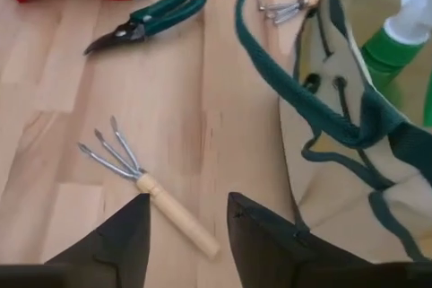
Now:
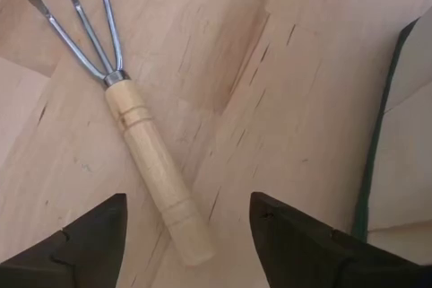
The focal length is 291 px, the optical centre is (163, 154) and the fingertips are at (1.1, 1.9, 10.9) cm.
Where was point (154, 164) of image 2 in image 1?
[174, 210]
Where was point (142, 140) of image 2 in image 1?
[164, 201]
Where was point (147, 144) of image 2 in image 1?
[167, 202]
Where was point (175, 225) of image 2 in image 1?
[196, 238]
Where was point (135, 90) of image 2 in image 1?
[152, 177]
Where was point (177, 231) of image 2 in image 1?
[198, 240]
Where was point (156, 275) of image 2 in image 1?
[196, 272]
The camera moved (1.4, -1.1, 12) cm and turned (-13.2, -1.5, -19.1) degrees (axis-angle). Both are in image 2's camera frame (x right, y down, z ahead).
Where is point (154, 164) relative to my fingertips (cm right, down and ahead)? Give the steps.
Match in image 1: (174, 210)
Lens distortion: small
Corrected for the turn = (174, 210) rotated by (13.2, 1.5, 19.1) degrees = (174, 145)
Disparity in x = 174 − 154 = 20 px
Pixels from centre = 174 − 163 = 11 px
Depth = (focal length × move right − pixels from centre × move ahead) / disparity = (291 × 1.4 − 11 × 12) / 20 = (407.4 − 132) / 20 = 275.4 / 20 = 13.8 cm
Right of the camera = (x − centre x) × depth / focal length = (154 − 163) × 13.8 / 291 = -0.4 cm
Down from the camera = (y − centre y) × depth / focal length = (164 − 154) × 13.8 / 291 = 0.5 cm
Offset = (right, down, depth) − fingertips = (-0.4, 0.5, 13.8) − (1.1, 1.9, 10.9) = (-1.5, -1.4, 2.9) cm
If I closed now, would that point be between the fingertips? no
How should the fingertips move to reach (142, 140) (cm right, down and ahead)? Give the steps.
Match in image 1: (164, 201)
Lens distortion: small
Corrected for the turn = (164, 201) rotated by (13.2, 1.5, 19.1) degrees = (167, 134)
Disparity in x = 167 − 142 = 25 px
Pixels from centre = 167 − 163 = 4 px
Depth = (focal length × move right − pixels from centre × move ahead) / disparity = (291 × 1.4 − 4 × 12) / 25 = (407.4 − 48) / 25 = 359.4 / 25 = 14.4 cm
Right of the camera = (x − centre x) × depth / focal length = (142 − 163) × 14.4 / 291 = -1.0 cm
Down from the camera = (y − centre y) × depth / focal length = (140 − 154) × 14.4 / 291 = -0.7 cm
Offset = (right, down, depth) − fingertips = (-1.0, -0.7, 14.4) − (1.1, 1.9, 10.9) = (-2.1, -2.6, 3.5) cm
If I closed now, would that point be between the fingertips? no
